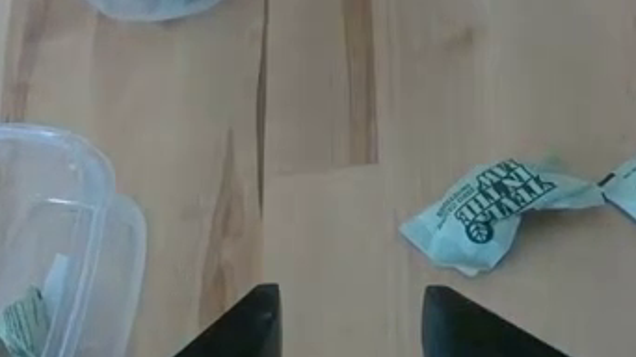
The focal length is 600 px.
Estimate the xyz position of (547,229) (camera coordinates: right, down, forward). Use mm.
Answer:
(70, 16, 185)

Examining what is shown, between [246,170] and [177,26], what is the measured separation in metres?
0.081

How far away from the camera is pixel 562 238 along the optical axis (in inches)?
7.20

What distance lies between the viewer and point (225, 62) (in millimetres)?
248

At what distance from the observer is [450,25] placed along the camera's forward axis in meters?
0.222

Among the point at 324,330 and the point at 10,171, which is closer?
the point at 324,330

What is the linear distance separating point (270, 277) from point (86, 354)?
7.6cm

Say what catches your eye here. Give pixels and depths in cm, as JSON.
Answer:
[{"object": "tabletop", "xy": [536, 15], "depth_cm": 21.3}]

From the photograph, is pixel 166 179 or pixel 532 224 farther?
pixel 166 179

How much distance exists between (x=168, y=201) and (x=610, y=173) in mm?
154

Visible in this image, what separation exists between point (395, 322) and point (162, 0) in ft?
0.517

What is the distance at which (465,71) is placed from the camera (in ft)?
0.701

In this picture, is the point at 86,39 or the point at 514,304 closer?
the point at 514,304

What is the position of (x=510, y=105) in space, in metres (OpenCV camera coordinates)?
(0.064, -0.024, 0.204)

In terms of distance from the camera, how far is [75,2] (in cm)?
29.0

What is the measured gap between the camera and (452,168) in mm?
202

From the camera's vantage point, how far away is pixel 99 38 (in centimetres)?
27.6

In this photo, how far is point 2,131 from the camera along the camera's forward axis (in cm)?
27.3
